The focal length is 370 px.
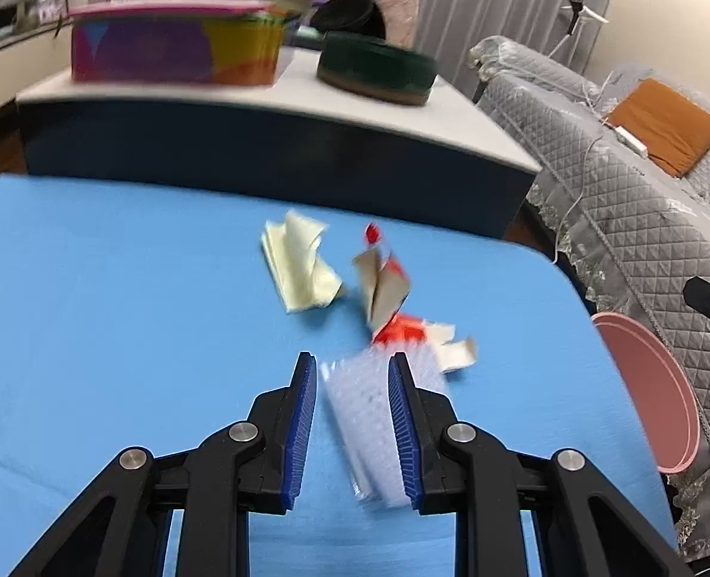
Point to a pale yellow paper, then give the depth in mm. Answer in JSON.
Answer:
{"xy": [299, 264], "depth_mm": 253}

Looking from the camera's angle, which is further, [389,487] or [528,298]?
[528,298]

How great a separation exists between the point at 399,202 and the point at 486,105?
1396 mm

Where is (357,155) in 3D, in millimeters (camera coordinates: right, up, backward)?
(2, 121, -319)

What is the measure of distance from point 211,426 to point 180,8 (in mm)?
328

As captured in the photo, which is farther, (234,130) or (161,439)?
(234,130)

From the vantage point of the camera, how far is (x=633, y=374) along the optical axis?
1.421 ft

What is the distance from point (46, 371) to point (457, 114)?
1.627 feet

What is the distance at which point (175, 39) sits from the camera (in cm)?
25.1

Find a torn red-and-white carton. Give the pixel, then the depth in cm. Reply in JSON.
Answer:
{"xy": [392, 308], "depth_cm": 22.1}

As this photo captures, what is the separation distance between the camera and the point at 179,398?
0.621ft

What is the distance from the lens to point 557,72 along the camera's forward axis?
136.5 cm

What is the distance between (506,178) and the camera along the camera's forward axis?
1.126ft

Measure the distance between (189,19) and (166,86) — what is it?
0.07m

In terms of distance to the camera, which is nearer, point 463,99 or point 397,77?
point 397,77

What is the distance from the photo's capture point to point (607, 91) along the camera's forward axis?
135.7 cm

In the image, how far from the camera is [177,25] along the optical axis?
0.24 meters

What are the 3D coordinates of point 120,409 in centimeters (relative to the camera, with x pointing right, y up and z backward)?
(-13.4, -7.1, -17.1)

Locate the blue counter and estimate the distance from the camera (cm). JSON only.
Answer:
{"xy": [54, 329], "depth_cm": 18.8}

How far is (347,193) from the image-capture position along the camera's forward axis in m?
0.35

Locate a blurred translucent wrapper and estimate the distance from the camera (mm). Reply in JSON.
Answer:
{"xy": [374, 432], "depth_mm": 185}
